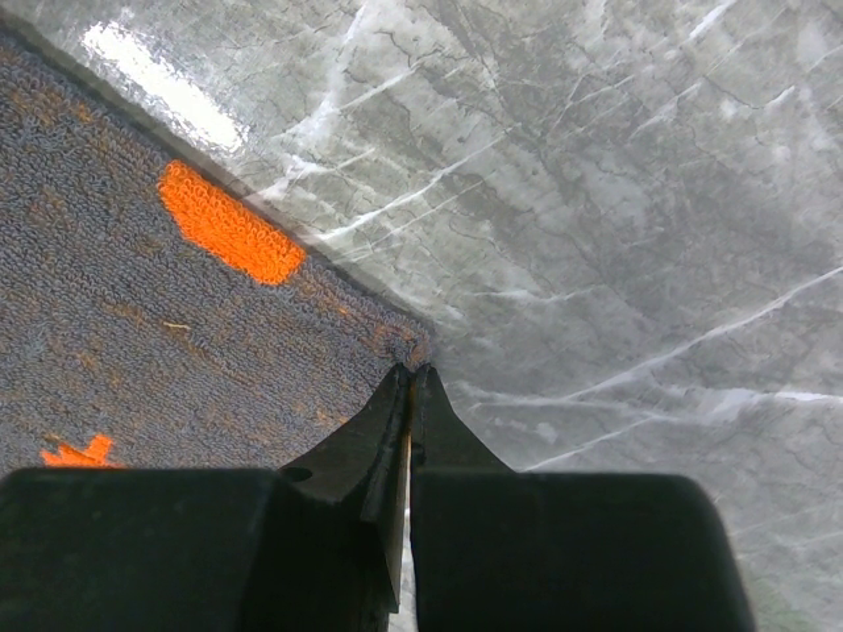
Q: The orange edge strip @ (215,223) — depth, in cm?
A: Around 12.9 cm.
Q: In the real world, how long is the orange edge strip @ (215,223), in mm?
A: close to 37 mm
